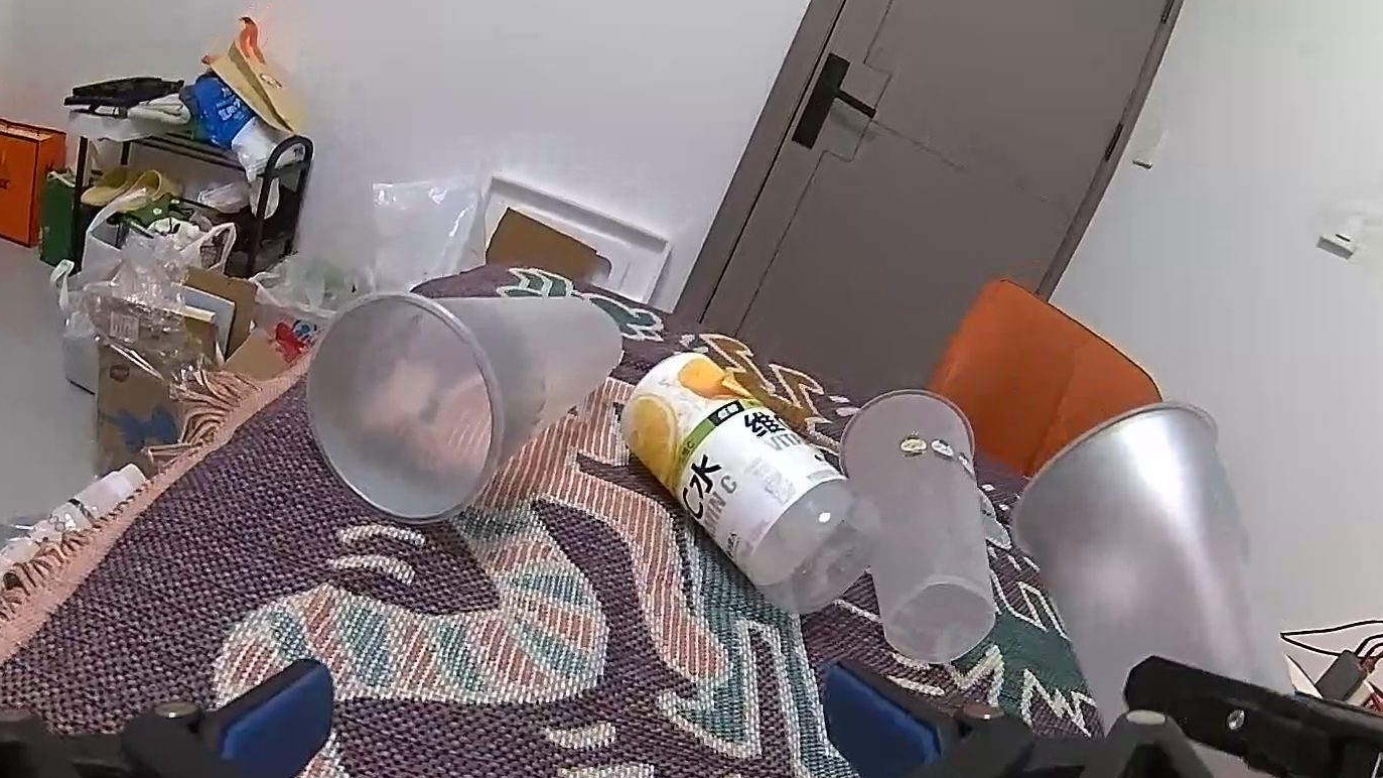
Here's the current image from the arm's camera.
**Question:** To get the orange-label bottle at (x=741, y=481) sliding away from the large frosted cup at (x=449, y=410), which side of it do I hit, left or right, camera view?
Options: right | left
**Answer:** left

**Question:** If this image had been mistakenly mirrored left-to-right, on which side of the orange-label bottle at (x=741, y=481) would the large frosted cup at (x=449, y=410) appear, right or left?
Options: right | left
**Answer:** right

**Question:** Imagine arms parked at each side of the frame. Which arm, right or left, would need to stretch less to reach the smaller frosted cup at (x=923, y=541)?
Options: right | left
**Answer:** right

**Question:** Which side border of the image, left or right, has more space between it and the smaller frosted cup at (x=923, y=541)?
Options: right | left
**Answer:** left

